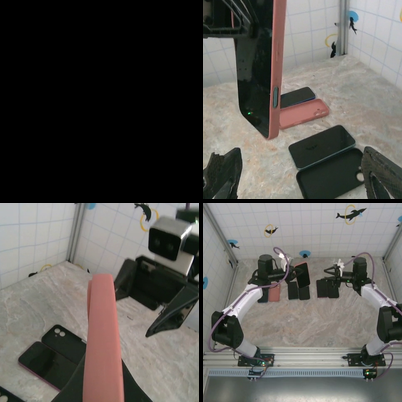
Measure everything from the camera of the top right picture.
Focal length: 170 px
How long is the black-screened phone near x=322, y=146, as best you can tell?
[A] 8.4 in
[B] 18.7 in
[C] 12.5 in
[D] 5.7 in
D
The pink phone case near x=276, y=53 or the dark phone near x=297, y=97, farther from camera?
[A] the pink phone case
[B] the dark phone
B
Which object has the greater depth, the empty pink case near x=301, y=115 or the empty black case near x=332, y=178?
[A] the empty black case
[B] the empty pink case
B
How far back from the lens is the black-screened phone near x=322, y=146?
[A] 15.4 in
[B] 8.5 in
A
